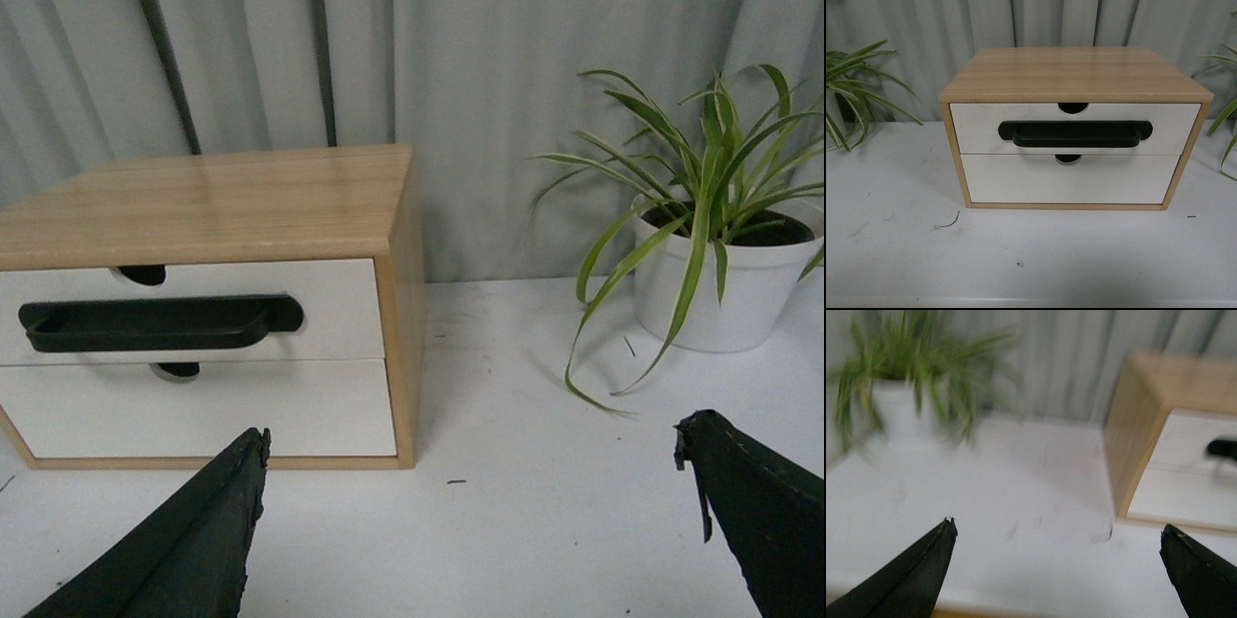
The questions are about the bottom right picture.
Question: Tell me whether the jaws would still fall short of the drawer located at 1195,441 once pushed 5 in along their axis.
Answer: yes

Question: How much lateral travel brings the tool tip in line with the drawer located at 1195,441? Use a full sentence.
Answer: The lateral move that lines the hand up with the drawer located at 1195,441 is 19.9 cm right.

